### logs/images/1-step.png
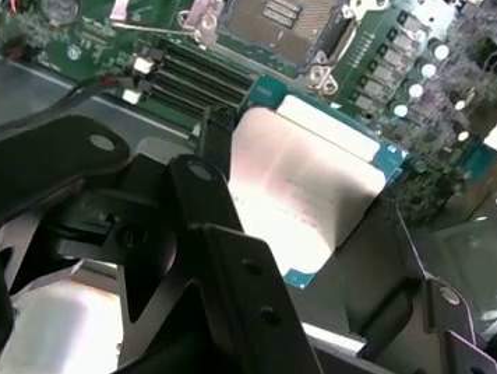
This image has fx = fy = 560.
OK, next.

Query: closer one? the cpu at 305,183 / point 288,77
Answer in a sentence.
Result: The cpu at 305,183 is closer.
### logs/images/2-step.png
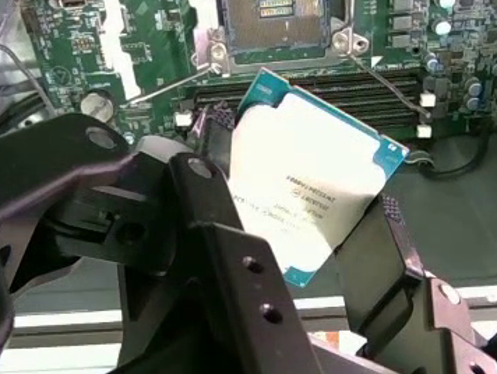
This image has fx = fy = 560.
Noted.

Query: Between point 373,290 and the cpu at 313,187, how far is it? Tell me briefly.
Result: 0.032m or so.
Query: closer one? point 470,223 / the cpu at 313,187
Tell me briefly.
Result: Going with the cpu at 313,187.
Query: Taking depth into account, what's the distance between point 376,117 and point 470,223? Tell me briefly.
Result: Somewhere around 0.094m.
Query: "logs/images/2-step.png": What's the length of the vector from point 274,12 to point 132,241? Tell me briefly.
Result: About 0.228m apart.
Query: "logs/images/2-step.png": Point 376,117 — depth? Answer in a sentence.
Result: It's about 0.343m away.
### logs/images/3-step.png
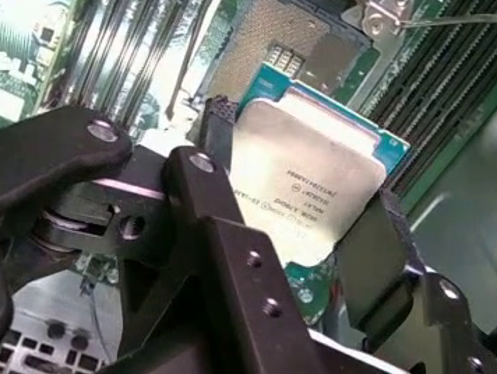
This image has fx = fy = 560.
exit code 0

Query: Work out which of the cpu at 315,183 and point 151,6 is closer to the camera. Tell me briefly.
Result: Should be the cpu at 315,183.
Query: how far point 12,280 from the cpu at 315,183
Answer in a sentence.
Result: That's roughly 0.080m.
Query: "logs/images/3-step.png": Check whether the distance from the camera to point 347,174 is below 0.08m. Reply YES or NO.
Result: NO
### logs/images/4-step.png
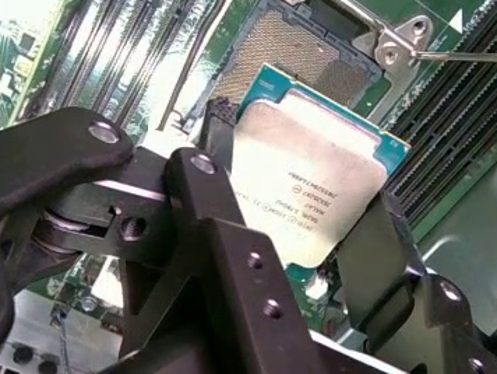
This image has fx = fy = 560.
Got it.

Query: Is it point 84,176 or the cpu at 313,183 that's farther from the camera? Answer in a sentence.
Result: The cpu at 313,183 is the farther one.
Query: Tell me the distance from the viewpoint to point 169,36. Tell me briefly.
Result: Roughly 0.197m from the viewpoint.
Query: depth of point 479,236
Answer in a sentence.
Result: The depth is 0.221m.
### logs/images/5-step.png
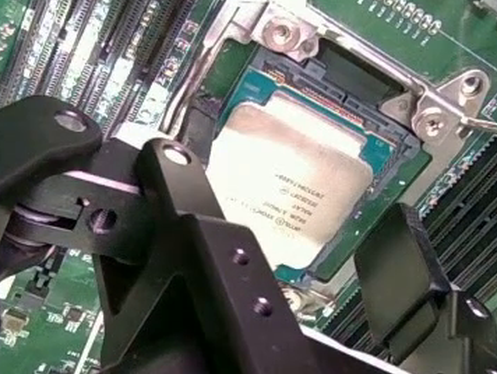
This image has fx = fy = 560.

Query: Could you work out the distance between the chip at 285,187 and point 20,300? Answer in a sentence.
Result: It comes to 0.096m.
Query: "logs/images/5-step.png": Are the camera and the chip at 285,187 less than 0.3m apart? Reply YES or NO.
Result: YES
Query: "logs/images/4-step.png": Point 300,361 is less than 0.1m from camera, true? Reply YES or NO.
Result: YES
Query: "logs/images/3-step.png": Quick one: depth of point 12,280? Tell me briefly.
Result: 0.097m from the camera.
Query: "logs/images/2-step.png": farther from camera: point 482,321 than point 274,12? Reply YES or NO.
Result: NO
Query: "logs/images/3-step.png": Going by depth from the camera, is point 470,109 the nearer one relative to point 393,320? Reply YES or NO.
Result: NO
